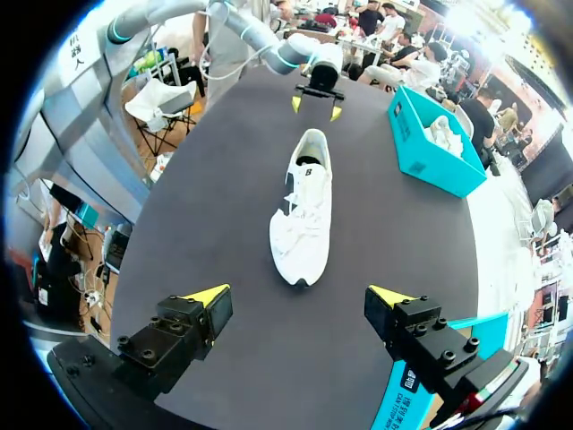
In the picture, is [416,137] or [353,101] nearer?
[416,137]

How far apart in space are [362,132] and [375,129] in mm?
67

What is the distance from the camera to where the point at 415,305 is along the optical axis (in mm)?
69

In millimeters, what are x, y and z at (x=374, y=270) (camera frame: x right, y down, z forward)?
(154, 102, 356)

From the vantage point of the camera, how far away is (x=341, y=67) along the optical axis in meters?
0.439

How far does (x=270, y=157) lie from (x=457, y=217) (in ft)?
1.942

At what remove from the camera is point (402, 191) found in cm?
45.0

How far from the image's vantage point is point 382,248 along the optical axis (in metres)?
0.377

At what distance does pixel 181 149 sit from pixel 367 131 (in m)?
0.576

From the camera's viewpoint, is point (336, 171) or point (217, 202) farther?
point (336, 171)

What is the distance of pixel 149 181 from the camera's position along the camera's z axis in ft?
2.124

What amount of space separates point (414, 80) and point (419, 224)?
6.745 ft

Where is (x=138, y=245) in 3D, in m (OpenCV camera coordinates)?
(-0.372, 0.057, 0.313)

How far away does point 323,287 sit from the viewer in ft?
1.095

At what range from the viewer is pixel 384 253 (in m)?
0.373

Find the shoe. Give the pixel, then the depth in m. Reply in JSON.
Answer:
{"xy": [303, 210], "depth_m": 0.304}

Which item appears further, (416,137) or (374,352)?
(416,137)

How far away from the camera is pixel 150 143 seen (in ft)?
4.481
